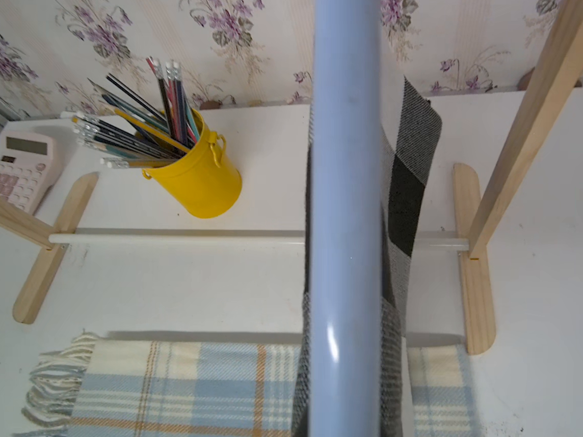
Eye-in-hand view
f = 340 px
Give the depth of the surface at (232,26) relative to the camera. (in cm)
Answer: Approximately 52.8 cm.
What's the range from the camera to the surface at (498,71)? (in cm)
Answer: About 49.1 cm from the camera.
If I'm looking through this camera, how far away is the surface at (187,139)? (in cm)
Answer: Looks like 47.3 cm.
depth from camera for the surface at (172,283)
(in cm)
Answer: Estimated at 48.3 cm.
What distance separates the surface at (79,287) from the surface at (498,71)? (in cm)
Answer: 68.1 cm or so.
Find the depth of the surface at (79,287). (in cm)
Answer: The camera is 52.3 cm from the surface at (79,287).
